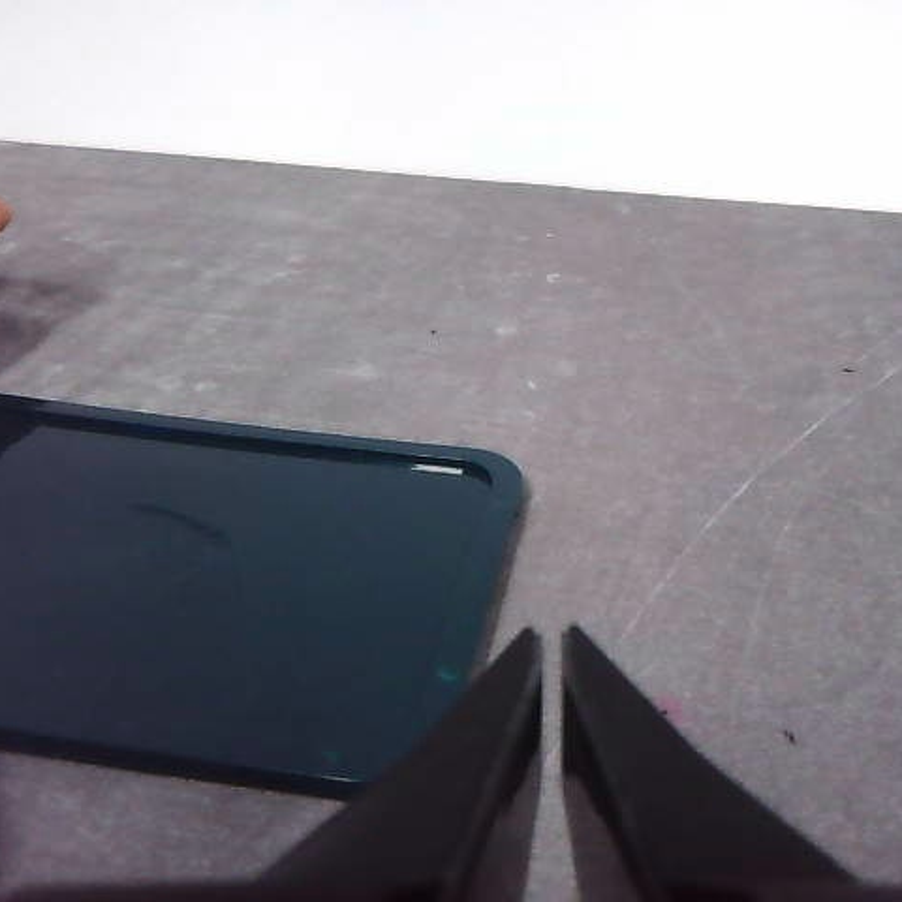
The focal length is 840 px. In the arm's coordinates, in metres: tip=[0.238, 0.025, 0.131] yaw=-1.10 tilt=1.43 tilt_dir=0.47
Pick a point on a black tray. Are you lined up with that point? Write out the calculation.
Black tray: pixel (175, 596)
Spot straight below the gripper: below the picture
Offset right in the picture ~ -0.126 m
Offset up in the picture ~ 0.131 m
Picture right, in the arm's axes = (cos(yaw), sin(yaw)) = (cos(-1.10), sin(-1.10)) = (0.454, -0.891)
Picture up, in the arm's axes = (-sin(yaw), cos(yaw)) = (0.891, 0.454)
Move = offset right * picture right + offset up * picture up = -0.126 * (0.454, -0.891) + 0.131 * (0.891, 0.454) = (0.060, 0.172) m
Goal = tip + move = (0.238, 0.025) + (0.060, 0.172) = (0.298, 0.197) m
Length of the move = sqrt(0.060**2 + 0.172**2) = 0.182 m
Lined up (within 0.02 m)? 0.182 >= 0.02, so no
